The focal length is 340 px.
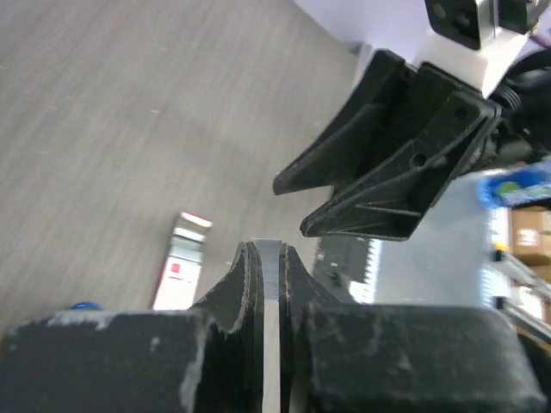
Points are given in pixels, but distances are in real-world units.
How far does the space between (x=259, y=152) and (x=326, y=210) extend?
304 millimetres

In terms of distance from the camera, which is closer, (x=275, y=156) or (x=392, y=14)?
(x=275, y=156)

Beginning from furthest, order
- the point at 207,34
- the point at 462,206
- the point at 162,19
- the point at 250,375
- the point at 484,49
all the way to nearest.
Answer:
the point at 462,206, the point at 207,34, the point at 162,19, the point at 484,49, the point at 250,375

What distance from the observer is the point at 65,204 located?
341mm

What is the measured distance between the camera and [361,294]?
21.08 inches

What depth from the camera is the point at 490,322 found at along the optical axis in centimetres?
3.3

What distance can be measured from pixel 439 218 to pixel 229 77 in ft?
1.70

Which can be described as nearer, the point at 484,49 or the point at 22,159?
the point at 484,49

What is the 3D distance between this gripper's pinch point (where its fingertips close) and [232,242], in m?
0.29

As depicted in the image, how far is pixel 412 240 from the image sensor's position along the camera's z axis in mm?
644

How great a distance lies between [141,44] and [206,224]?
0.25 meters

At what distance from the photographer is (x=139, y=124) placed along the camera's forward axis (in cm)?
40.4

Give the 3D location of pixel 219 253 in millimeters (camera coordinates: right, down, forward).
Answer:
(-70, 56, 421)

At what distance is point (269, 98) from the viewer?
531 millimetres

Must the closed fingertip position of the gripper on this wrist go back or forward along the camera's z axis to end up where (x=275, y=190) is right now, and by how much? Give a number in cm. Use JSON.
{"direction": "forward", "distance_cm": 9.5}

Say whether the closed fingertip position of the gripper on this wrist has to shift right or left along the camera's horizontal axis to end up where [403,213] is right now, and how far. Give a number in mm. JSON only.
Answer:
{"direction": "right", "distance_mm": 88}

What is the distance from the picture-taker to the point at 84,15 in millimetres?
398

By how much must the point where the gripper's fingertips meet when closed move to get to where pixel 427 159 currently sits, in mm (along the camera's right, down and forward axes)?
(90, -46, 43)

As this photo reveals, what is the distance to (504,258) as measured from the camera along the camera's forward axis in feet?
2.65

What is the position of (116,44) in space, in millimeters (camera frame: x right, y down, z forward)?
(-197, -202, 412)

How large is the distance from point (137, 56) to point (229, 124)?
0.14 metres

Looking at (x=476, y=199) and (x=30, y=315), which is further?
(x=476, y=199)

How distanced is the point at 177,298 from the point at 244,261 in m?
0.28

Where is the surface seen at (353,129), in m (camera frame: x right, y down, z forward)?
(0.054, -0.055, 0.237)

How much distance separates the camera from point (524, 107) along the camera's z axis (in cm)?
22.8

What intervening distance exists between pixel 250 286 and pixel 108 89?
0.39 meters

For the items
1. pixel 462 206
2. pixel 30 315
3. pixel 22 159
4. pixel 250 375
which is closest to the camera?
pixel 250 375
